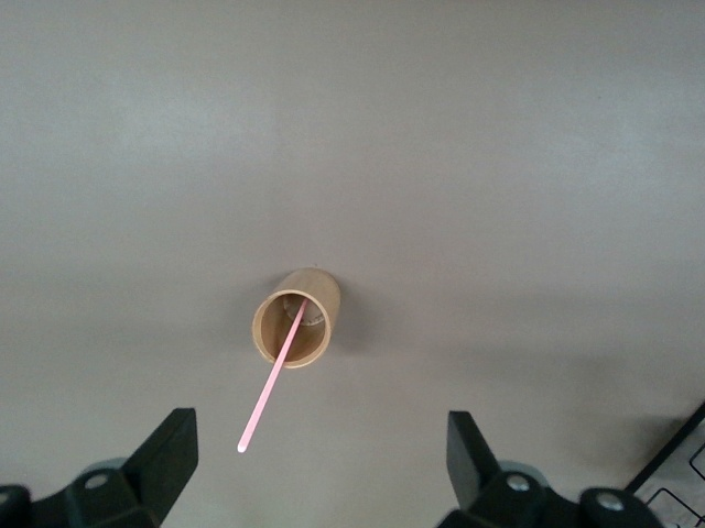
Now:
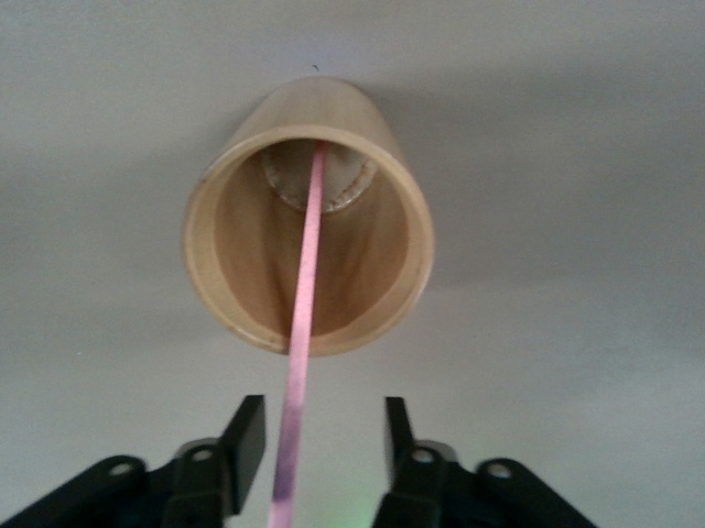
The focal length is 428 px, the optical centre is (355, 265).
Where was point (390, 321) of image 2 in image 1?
[312, 360]
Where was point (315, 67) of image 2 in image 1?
[315, 265]
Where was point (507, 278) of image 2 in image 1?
[392, 381]
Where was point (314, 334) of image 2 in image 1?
[286, 360]
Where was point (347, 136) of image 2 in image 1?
[309, 297]
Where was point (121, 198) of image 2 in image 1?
[216, 300]
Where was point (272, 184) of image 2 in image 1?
[285, 308]
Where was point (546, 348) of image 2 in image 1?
[414, 430]
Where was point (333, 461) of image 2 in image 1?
[278, 487]
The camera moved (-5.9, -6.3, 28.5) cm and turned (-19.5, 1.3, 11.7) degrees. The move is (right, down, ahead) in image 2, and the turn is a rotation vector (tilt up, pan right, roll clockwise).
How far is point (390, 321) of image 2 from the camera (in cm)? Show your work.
In image 1: (312, 360)
Lens distortion: small
Without the rotation = (312, 360) rotated by (19.5, -1.3, -11.7) degrees = (308, 221)
Shift in y = 221 − 321 = -100 px
Pixels from centre = 221 − 265 = -44 px
Depth = (focal length × move down − pixels from centre × move ahead) ÷ shift = (428 × (-6.3) − (-44) × 28.5) ÷ (-100) = (-2696.4 − (-1254)) ÷ (-100) = -1442.4 ÷ (-100) = 14.4 cm
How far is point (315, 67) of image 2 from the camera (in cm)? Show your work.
In image 1: (315, 265)
Lens distortion: small
Without the rotation = (315, 265) rotated by (19.5, -1.3, -11.7) degrees = (288, 124)
Shift in y = 124 − 67 = 57 px
Pixels from centre = 124 − 265 = -141 px
Depth = (focal length × move down − pixels from centre × move ahead) ÷ shift = (428 × (-6.3) − (-141) × 28.5) ÷ 57 = (-2696.4 − (-4018.5)) ÷ 57 = 1322.1 ÷ 57 = 23.2 cm
